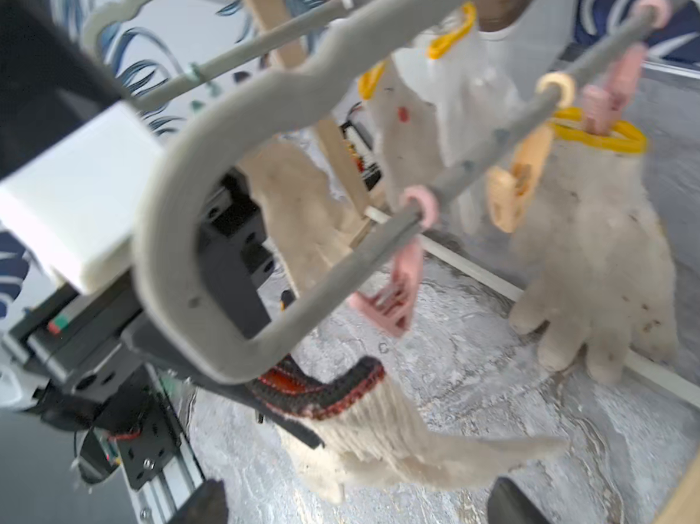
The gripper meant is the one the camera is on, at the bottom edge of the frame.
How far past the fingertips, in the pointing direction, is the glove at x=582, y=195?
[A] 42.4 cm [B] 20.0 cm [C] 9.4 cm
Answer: [B]
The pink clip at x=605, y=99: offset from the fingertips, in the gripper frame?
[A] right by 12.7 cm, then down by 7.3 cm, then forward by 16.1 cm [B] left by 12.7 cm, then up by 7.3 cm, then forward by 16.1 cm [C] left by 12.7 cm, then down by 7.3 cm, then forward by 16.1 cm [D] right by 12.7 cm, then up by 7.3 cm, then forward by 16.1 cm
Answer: [D]
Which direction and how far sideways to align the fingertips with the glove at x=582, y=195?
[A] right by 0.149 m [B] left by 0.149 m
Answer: [A]
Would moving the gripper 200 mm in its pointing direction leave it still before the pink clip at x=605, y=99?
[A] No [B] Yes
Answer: [A]
